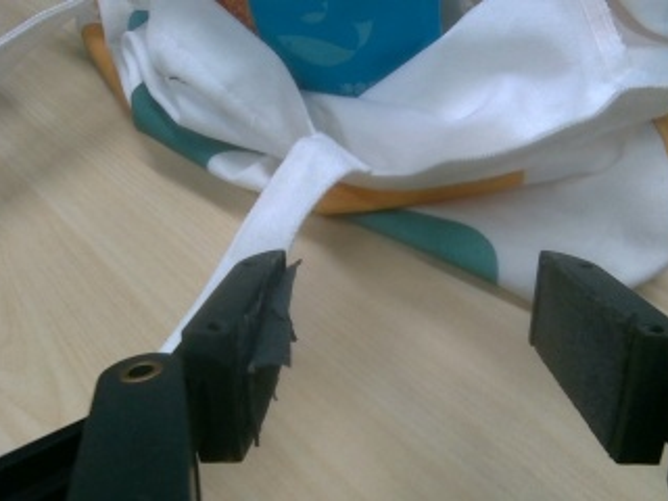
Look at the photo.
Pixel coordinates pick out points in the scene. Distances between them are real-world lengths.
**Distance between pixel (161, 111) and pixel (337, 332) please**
13.1 cm

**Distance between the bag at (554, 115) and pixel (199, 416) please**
15.0 cm

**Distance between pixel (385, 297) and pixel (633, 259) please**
9.3 cm

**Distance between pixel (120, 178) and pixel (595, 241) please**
22.1 cm

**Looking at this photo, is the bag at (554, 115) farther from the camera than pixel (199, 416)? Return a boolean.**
true

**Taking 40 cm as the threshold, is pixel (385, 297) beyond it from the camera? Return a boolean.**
false

